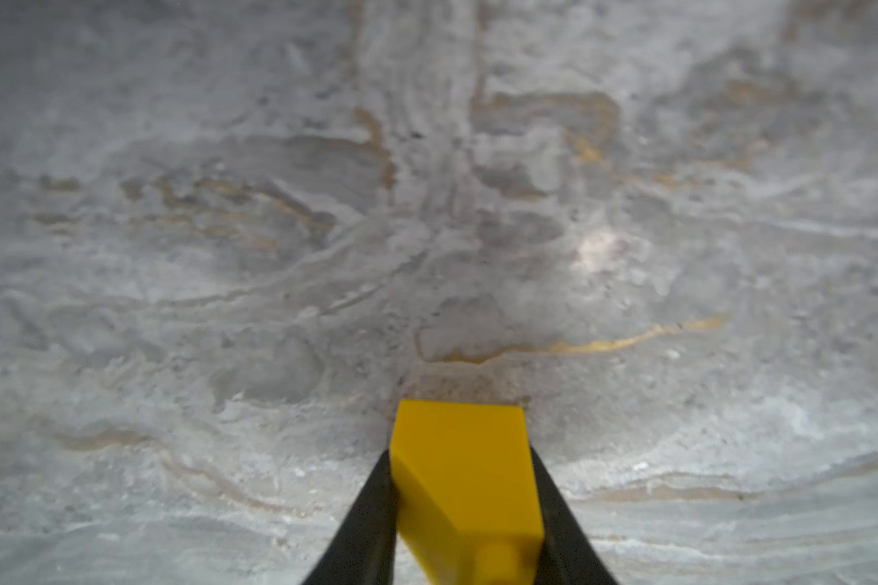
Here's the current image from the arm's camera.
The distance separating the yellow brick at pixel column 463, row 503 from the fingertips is 2.5 cm.
